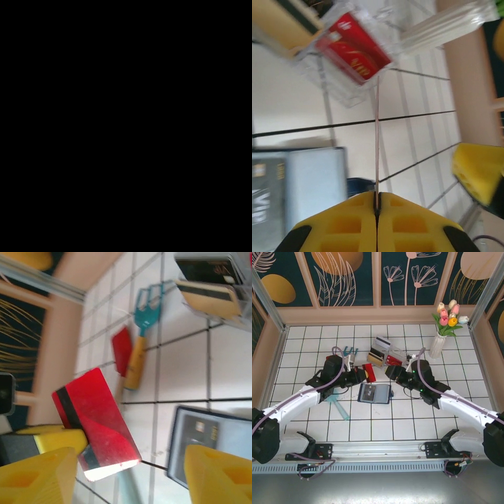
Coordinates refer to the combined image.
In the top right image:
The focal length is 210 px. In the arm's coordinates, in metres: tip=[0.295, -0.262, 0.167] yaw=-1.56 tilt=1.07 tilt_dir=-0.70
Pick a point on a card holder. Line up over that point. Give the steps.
Card holder: at (281, 195)
Spot straight below the gripper: (252, 192)
Error right in the image ≈ 0.027 m
Error up in the image ≈ -0.003 m
Image right, in the arm's axes = (cos(yaw), sin(yaw)) = (cos(-1.56), sin(-1.56)) = (0.011, -1.000)
Image up, in the arm's axes = (-sin(yaw), cos(yaw)) = (1.000, 0.011)
Move = error right · image right + error up · image up = 0.027 · (0.011, -1.000) + (-0.003) · (1.000, 0.011) = (-0.003, -0.027) m
New position = tip + move = (0.295, -0.262) + (-0.003, -0.027) = (0.292, -0.289) m
Distance to move = √((-0.003)² + (-0.027)²) = 0.027 m
Already lined up (within 0.02 m)? 0.027 ≥ 0.02, so no
